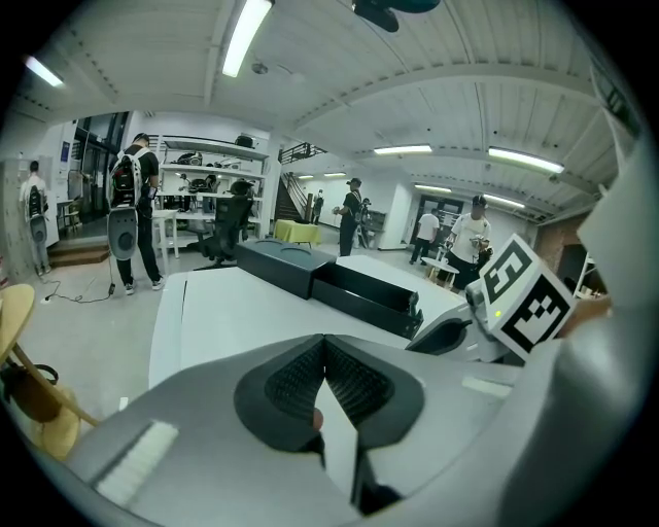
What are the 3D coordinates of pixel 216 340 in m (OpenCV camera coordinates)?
(-0.157, 0.115, 0.183)

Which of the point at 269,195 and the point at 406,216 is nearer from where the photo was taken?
the point at 269,195

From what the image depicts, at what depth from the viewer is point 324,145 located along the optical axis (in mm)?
3478

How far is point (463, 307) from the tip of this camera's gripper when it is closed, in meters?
0.181

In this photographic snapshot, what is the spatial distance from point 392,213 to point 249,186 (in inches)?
182.61

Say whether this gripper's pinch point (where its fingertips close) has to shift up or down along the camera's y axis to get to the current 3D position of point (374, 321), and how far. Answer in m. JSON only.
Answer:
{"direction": "down", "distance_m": 0.065}

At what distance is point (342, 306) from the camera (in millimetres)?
308

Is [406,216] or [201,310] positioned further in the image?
[406,216]

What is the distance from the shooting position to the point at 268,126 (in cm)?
257.1

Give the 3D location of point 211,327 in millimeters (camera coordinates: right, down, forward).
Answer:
(-179, 105, 200)

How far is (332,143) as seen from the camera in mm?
3554

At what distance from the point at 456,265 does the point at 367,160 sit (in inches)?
155.28

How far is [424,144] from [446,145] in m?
0.877

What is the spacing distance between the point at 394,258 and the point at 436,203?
3084mm

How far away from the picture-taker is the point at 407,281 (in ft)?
1.862

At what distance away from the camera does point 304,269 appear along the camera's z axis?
0.315 m

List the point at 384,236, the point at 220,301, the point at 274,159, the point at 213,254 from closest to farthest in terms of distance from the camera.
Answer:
the point at 220,301 → the point at 213,254 → the point at 274,159 → the point at 384,236

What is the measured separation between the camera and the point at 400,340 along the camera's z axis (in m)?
0.254

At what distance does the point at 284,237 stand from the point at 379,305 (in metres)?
2.590

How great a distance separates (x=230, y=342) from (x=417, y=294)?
15.12 inches

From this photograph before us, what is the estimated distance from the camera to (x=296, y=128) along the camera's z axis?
2776mm

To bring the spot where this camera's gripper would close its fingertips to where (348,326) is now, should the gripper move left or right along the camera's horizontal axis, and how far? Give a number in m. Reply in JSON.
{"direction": "right", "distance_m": 0.034}

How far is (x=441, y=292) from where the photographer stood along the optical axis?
51.6cm

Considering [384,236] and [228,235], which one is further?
[384,236]

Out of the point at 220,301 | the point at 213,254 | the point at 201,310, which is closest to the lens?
the point at 201,310

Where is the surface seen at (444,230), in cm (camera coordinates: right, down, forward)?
(467.7, -122.4, 523.2)

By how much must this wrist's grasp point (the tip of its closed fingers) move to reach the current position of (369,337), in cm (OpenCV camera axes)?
(6.8, 8.2, 14.5)
